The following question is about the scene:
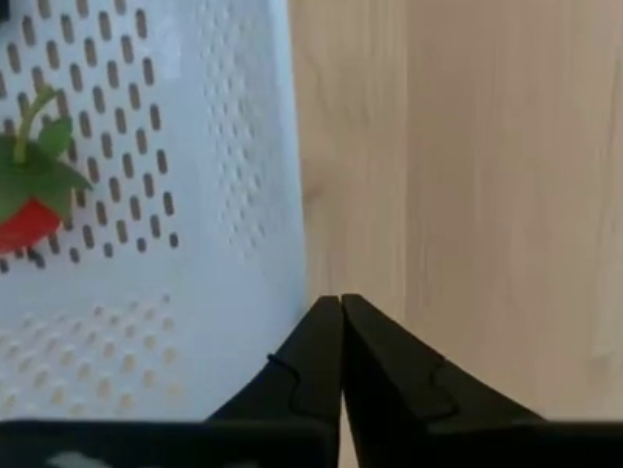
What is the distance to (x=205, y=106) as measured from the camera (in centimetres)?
15.8

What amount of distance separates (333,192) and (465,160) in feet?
0.182

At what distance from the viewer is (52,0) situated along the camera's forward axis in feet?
0.465

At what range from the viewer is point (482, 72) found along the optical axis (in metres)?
0.194

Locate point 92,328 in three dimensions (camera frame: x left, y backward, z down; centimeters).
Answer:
(7.3, -16.3, 3.1)

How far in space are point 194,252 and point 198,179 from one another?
2.6 centimetres

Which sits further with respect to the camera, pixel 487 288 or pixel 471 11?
pixel 487 288

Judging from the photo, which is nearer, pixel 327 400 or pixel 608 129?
pixel 327 400

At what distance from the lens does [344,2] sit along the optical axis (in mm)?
173

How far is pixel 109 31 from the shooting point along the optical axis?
0.150 meters

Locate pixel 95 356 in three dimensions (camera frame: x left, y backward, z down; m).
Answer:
(0.068, -0.156, 0.039)

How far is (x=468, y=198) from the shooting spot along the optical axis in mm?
205

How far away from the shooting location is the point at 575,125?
211 mm

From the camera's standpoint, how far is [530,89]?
0.201 meters

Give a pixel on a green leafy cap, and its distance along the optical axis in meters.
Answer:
[8,195], 0.146 meters

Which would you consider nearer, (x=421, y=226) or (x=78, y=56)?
(x=78, y=56)

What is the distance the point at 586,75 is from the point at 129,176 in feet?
0.598

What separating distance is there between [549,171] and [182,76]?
15.2cm
